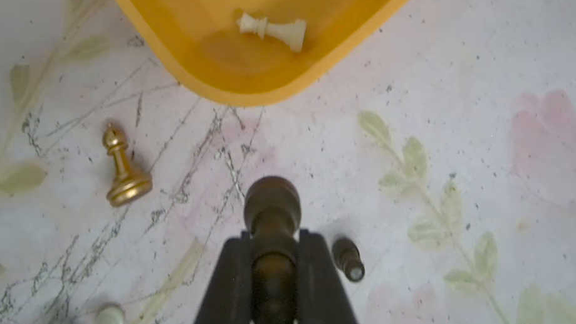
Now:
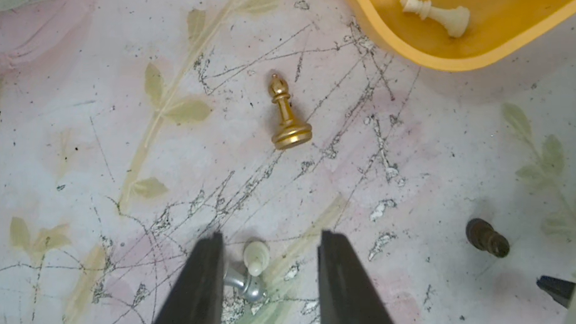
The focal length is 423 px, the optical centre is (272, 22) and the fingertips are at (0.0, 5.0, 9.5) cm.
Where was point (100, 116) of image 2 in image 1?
out of view
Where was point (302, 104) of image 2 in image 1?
[146, 150]
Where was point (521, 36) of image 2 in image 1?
[342, 46]
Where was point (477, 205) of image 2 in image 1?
[342, 224]
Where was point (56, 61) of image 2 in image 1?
out of view
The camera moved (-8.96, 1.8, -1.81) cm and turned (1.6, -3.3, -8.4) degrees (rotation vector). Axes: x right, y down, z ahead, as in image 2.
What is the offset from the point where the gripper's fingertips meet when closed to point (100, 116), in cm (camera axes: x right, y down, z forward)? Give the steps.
Match in image 1: out of view, so can't triangulate
Depth ~ 26.8 cm
Right of the camera ~ -10.9 cm
Down from the camera ~ 5.6 cm
Offset = (right, down, depth) - fingertips = (-10.9, 5.6, 26.8) - (0.0, 5.0, 9.5) = (-10.9, 0.6, 17.3) cm
Between the fingers? no
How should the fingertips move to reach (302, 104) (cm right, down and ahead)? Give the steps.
Match in image 1: (146, 150)
Lens distortion: small
With the camera's turn undone = (146, 150) rotated by (-1.6, 3.3, 8.4) degrees = (153, 143)
Parallax in x = 153 - 302 = -149 px
Pixels from centre = 153 - 272 = -119 px
Depth = (focal length * move right - pixels from centre * move ahead) / parallax = (423 * (-8.96) - (-119) * (-1.81)) / (-149) = (-3790.08 - 215.39) / (-149) = -4005.47 / (-149) = 26.9 cm
Right of the camera ~ 1.9 cm
Down from the camera ~ 4.9 cm
Offset = (right, down, depth) - fingertips = (1.9, 4.9, 26.9) - (0.0, 5.0, 9.5) = (1.9, -0.1, 17.4) cm
Between the fingers? no
